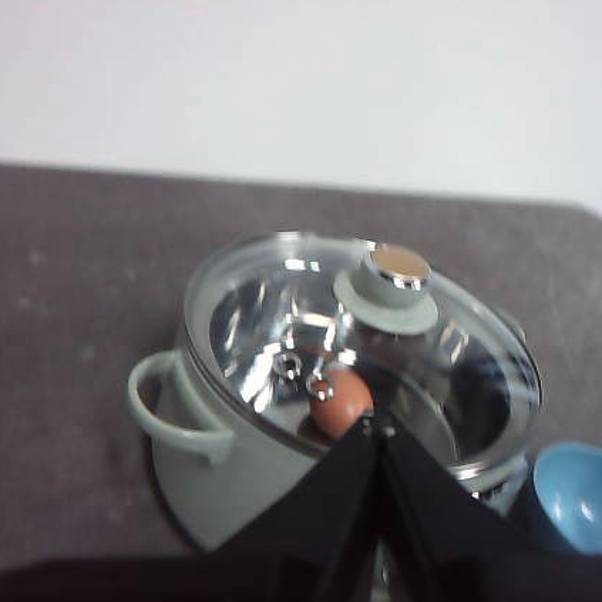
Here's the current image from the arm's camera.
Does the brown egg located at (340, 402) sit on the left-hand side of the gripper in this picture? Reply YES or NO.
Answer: YES.
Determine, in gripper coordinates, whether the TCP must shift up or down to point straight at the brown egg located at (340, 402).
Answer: Shift down.
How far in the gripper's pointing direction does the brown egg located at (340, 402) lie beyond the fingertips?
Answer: That'd be 28.3 centimeters.
